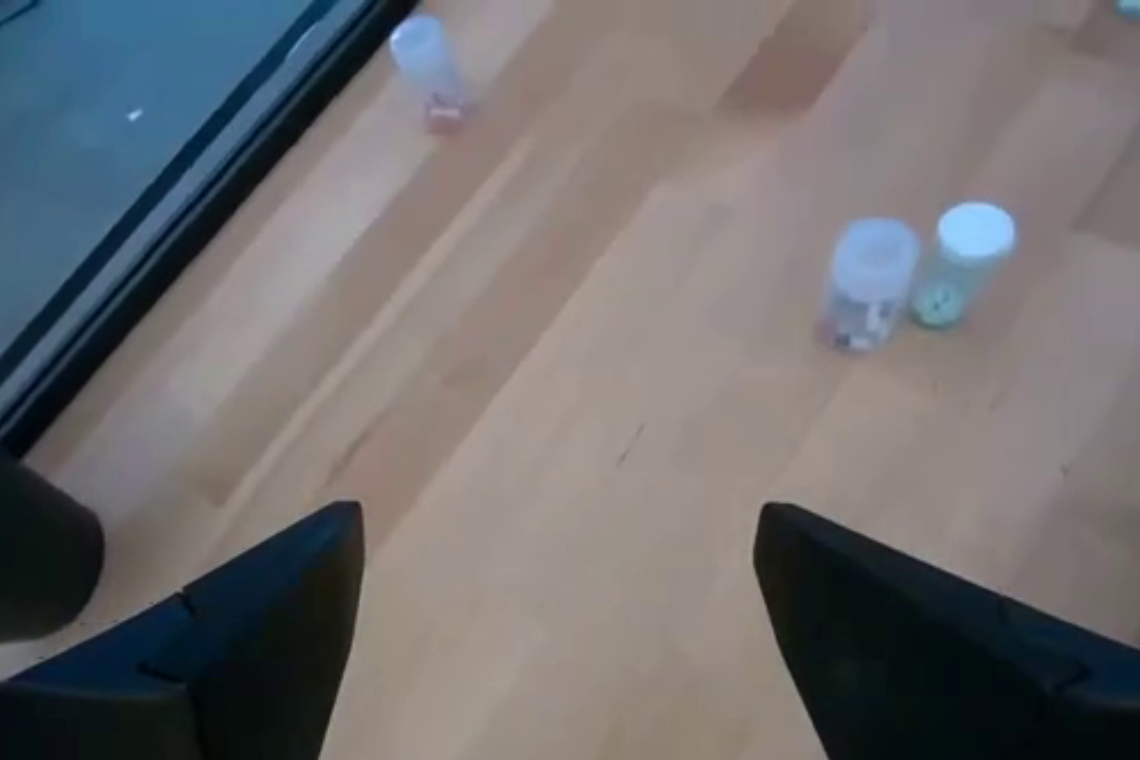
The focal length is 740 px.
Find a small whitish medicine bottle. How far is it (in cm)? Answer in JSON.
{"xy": [978, 227], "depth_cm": 29.5}
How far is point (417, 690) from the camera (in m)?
0.347
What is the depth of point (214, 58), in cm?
199.3
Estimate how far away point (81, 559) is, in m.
0.405
